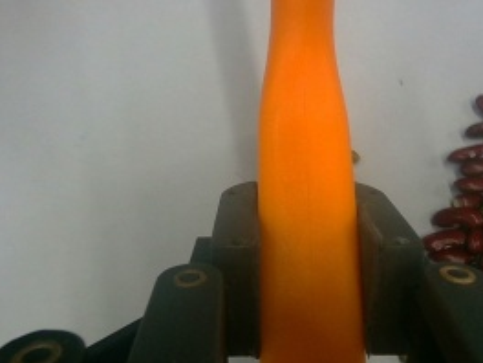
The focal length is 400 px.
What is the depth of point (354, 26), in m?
0.17
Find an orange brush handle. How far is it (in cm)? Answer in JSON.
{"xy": [310, 239], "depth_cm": 8.2}
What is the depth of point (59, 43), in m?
0.18
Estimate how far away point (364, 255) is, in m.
0.08
